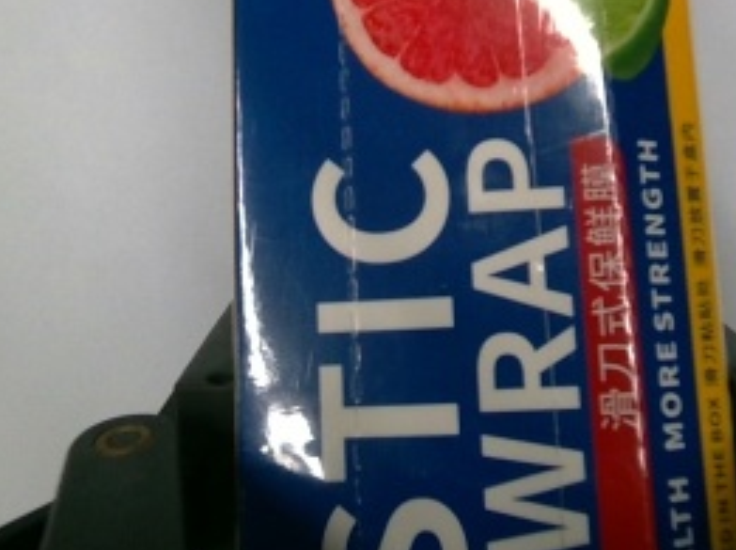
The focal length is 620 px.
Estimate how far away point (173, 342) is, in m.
0.12
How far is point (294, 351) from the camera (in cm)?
6.0
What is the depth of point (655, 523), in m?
0.06
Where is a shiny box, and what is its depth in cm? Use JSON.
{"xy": [466, 291], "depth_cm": 5.9}
